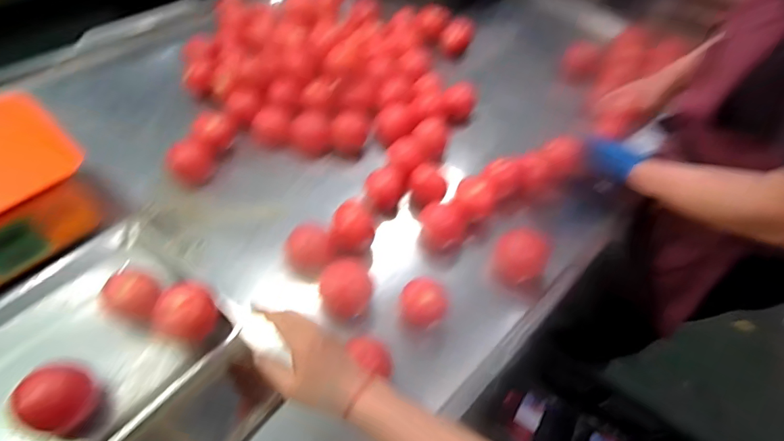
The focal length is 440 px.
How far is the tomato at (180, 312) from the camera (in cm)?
52.3
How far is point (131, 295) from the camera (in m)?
0.501
